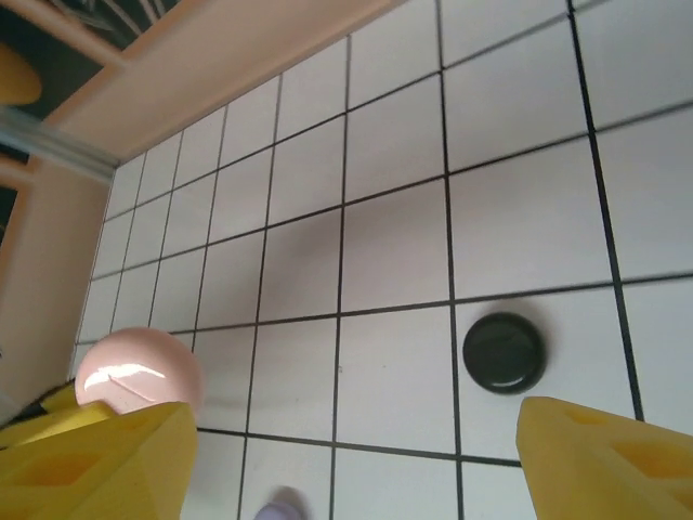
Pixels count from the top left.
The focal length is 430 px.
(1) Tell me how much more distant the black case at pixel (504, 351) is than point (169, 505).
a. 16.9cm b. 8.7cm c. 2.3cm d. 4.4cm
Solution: a. 16.9cm
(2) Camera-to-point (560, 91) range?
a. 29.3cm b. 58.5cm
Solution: a. 29.3cm
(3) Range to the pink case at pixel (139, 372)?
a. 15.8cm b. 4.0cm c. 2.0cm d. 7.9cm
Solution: a. 15.8cm
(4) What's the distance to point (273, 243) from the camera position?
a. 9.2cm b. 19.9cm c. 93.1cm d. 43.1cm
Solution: d. 43.1cm
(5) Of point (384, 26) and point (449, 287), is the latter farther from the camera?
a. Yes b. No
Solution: b. No
